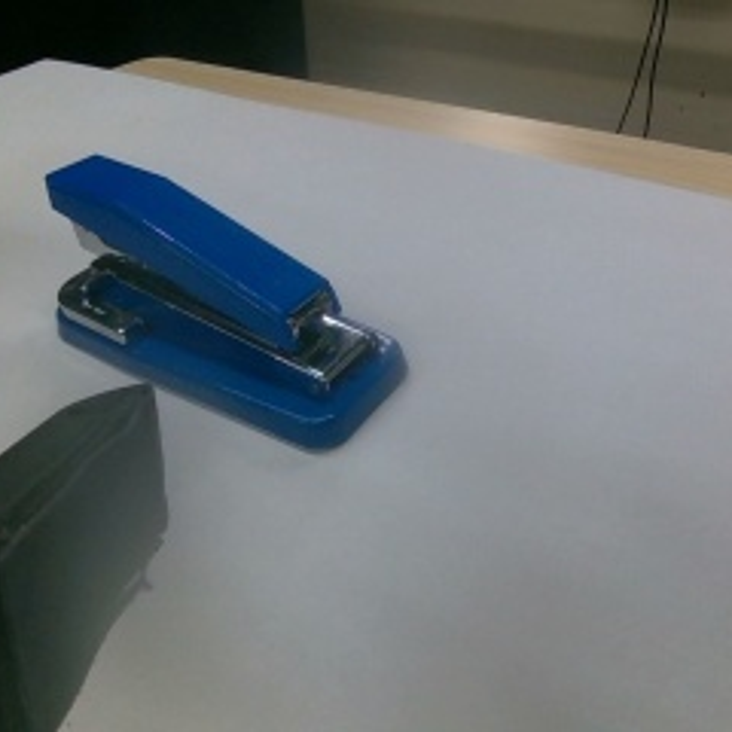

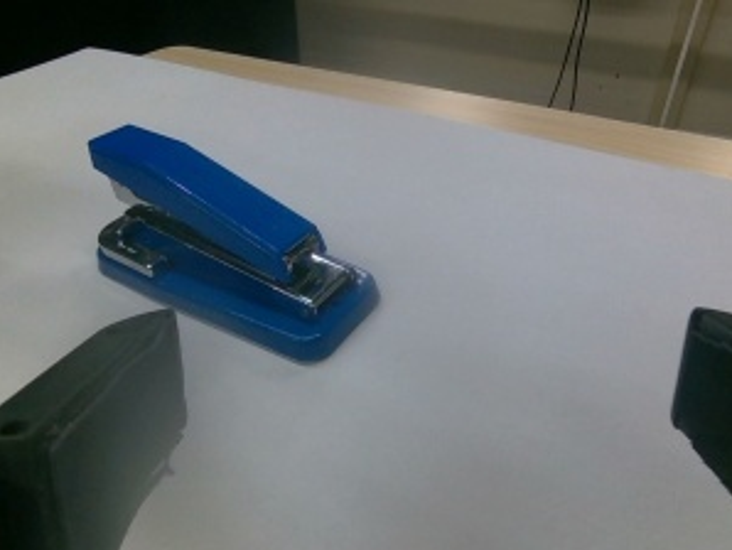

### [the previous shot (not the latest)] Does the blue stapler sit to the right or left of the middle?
left

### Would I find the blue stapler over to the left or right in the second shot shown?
left

